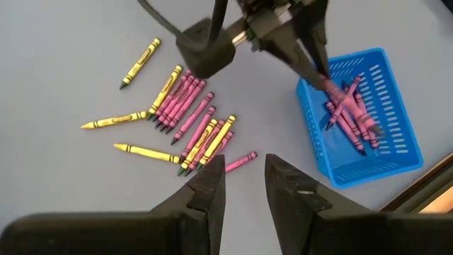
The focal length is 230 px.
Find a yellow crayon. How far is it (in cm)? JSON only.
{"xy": [154, 44], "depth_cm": 32.9}
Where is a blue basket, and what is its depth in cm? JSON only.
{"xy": [350, 168], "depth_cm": 30.0}
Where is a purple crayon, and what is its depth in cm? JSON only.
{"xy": [249, 158], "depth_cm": 31.1}
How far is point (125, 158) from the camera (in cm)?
31.4
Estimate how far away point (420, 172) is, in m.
0.32
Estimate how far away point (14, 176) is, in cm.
30.9
